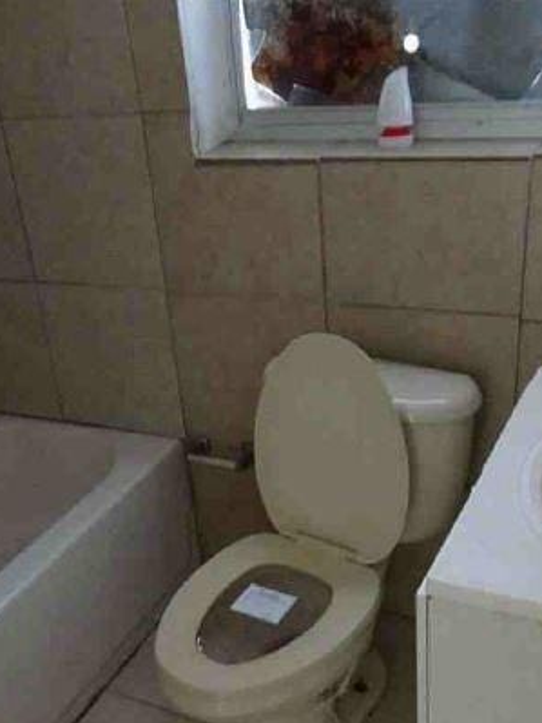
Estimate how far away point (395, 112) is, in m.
1.538
